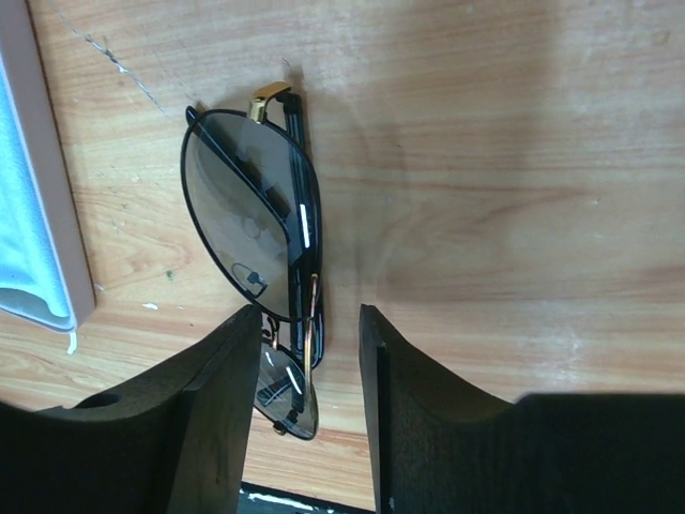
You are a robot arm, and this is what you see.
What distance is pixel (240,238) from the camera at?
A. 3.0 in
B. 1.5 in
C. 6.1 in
C.
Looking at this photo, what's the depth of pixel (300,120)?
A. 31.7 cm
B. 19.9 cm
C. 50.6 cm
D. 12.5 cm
D.
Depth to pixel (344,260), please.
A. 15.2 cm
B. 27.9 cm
A.
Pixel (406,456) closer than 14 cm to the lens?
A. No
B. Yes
B.
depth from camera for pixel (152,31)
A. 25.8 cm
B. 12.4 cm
B.
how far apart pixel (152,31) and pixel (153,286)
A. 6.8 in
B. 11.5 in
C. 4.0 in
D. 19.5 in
C.
